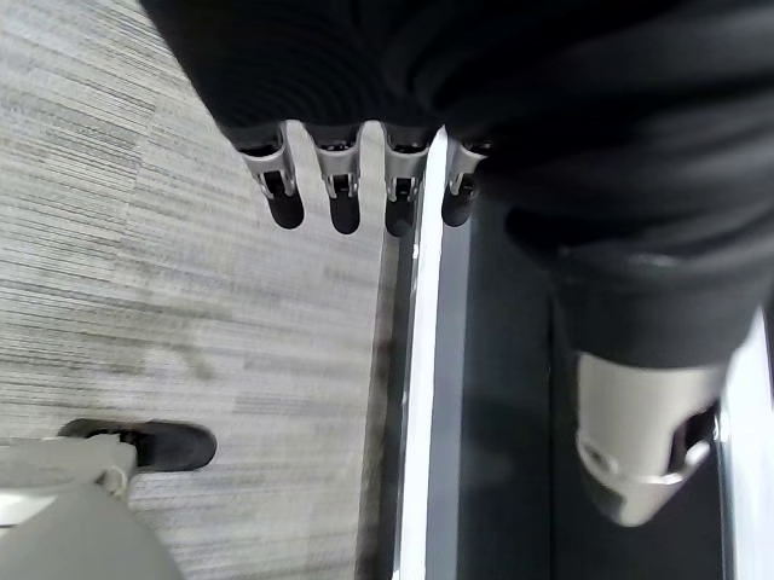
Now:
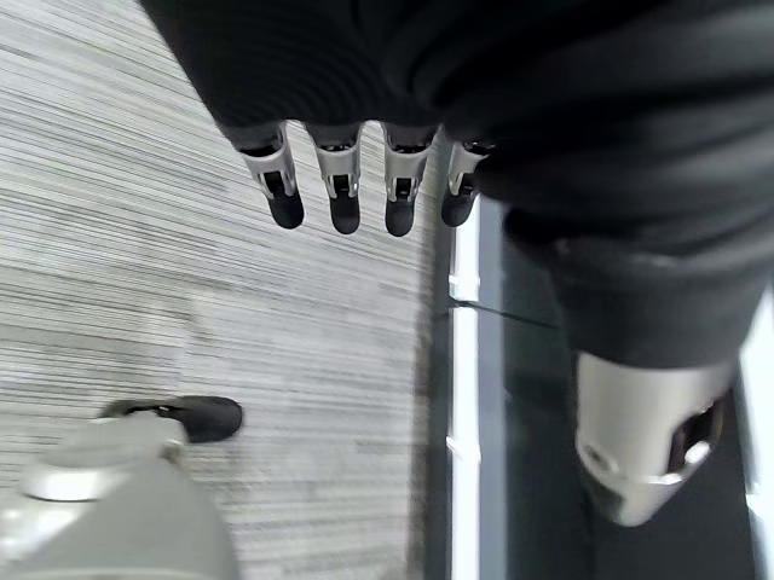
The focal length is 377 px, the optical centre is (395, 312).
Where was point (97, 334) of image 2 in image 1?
[60, 105]
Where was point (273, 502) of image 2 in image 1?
[239, 302]
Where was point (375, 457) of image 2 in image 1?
[343, 285]
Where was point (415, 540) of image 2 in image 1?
[380, 369]
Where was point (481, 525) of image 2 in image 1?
[442, 330]
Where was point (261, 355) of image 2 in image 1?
[228, 163]
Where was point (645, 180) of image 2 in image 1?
on the gripper
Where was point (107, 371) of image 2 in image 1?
[69, 142]
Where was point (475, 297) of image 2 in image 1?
hidden
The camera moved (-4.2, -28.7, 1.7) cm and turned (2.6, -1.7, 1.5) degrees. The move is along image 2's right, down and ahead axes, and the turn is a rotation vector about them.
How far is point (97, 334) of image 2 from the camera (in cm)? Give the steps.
Same point in image 1: (60, 105)
Lens distortion: small
Without the rotation = (60, 105) rotated by (-2.6, 1.7, -1.5) degrees = (82, 140)
Shift in y = 140 − 334 = -194 px
Pixels from centre = 140 − 312 = -172 px
Depth = (focal length × move down − pixels from centre × move ahead) / shift = (377 × (-28.7) − (-172) × 1.7) / (-194) = (-10819.9 − (-292.4)) / (-194) = -10527.5 / (-194) = 54.3 cm
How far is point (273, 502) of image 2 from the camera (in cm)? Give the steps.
Same point in image 1: (239, 302)
Lens distortion: small
Without the rotation = (239, 302) rotated by (-2.6, 1.7, -1.5) degrees = (252, 323)
Shift in y = 323 − 502 = -179 px
Pixels from centre = 323 − 312 = 11 px
Depth = (focal length × move down − pixels from centre × move ahead) / shift = (377 × (-28.7) − 11 × 1.7) / (-179) = (-10819.9 − 18.7) / (-179) = -10838.6 / (-179) = 60.6 cm
